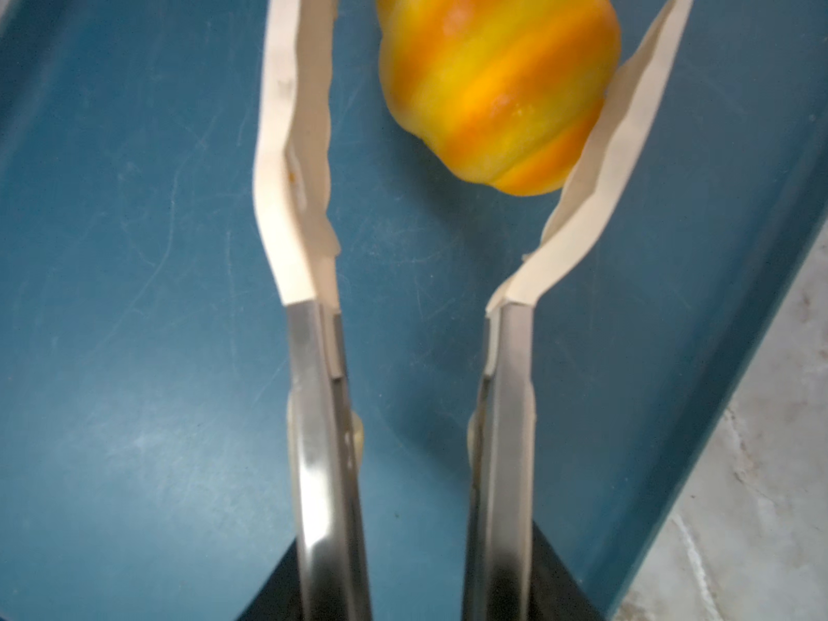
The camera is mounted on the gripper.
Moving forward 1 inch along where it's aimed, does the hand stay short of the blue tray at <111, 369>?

yep

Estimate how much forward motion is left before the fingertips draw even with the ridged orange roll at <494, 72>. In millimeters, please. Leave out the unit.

37

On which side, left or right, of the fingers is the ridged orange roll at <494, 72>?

right

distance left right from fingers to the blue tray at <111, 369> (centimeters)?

left by 10.7

